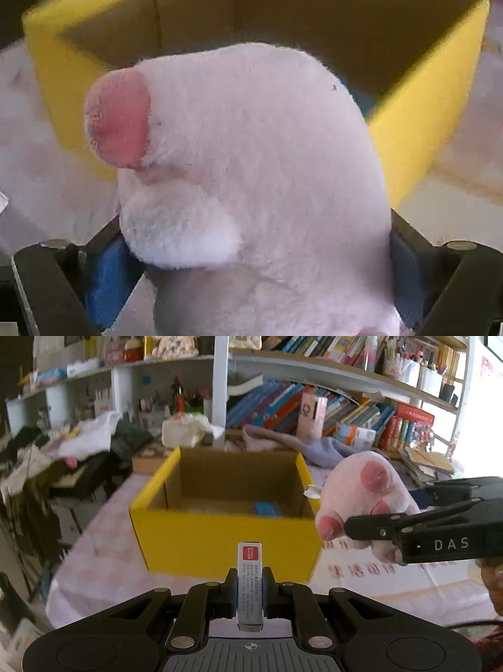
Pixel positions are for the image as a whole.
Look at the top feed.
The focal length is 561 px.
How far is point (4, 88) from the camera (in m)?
0.485
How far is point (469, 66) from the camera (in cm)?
37.1
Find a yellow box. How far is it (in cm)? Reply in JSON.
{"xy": [432, 106], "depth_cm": 33.4}
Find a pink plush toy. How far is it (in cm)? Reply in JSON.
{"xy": [254, 188], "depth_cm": 10.6}
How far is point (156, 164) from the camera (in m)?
0.106
